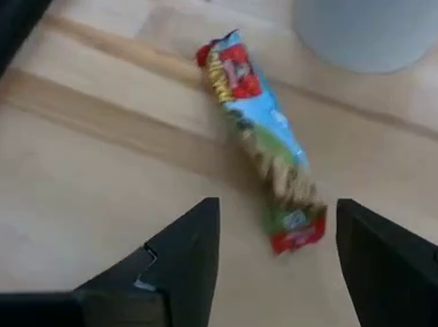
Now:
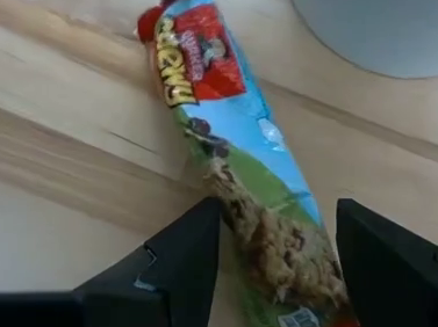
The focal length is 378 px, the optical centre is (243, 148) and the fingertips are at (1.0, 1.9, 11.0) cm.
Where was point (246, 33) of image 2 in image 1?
[265, 53]
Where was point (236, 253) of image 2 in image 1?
[259, 183]
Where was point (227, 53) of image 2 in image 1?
[251, 71]
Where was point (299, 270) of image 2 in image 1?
[294, 190]
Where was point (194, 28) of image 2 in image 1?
[231, 57]
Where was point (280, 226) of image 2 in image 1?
[283, 167]
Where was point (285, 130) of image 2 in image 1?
[288, 116]
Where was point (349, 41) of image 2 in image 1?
[331, 52]
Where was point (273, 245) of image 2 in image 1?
[279, 177]
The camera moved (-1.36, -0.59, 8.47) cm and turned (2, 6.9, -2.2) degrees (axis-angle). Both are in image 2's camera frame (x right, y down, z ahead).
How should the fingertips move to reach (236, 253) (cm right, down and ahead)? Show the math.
Same point in image 1: (259, 183)
Lens distortion: small
With the camera's turn undone = (259, 183) rotated by (-2, -6.9, 2.2) degrees = (212, 196)
Shift in y = 196 - 253 = -57 px
Pixels from centre = 196 - 148 = 48 px
Depth = (focal length * move down - pixels from centre * move ahead) / shift = (378 * (-0.59) - 48 * 8.47) / (-57) = (-223.02 - 406.56) / (-57) = -629.58 / (-57) = 11.0 cm
Right of the camera = (x - centre x) * depth / focal length = (236 - 243) * 11.0 / 378 = -0.2 cm
Down from the camera = (y - centre y) * depth / focal length = (253 - 148) * 11.0 / 378 = 3.1 cm
From the fingertips = (right, down, depth) - fingertips = (-0.2, 3.1, 11.0) - (1.0, 1.9, 11.0) = (-1.2, 1.2, 0.0) cm
Between the fingers? maybe
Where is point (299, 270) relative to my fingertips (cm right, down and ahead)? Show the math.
Same point in image 1: (294, 190)
Lens distortion: small
With the camera's turn undone = (294, 190) rotated by (-2, -6.9, 2.2) degrees = (246, 204)
Shift in y = 204 - 270 = -66 px
Pixels from centre = 204 - 148 = 56 px
Depth = (focal length * move down - pixels from centre * move ahead) / shift = (378 * (-0.59) - 56 * 8.47) / (-66) = (-223.02 - 474.32) / (-66) = -697.34 / (-66) = 10.6 cm
Right of the camera = (x - centre x) * depth / focal length = (299 - 243) * 10.6 / 378 = 1.6 cm
Down from the camera = (y - centre y) * depth / focal length = (270 - 148) * 10.6 / 378 = 3.4 cm
From the fingertips = (right, down, depth) - fingertips = (1.6, 3.4, 10.6) - (1.0, 1.9, 11.0) = (0.6, 1.5, -0.4) cm
Between the fingers? maybe
